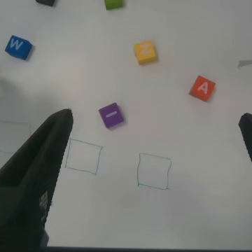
Q1. What's the distance from my viewpoint to the yellow block near (144, 51) in centimetres? Reply in plain English.
A1. From the viewpoint of this photo, the yellow block near (144, 51) is 36.2 centimetres away.

Q2. How wide must the gripper open to fit around the yellow block near (144, 51) in centimetres? Reply in plain English.
A2. The span of the yellow block near (144, 51) from edge to edge is 3.3 centimetres.

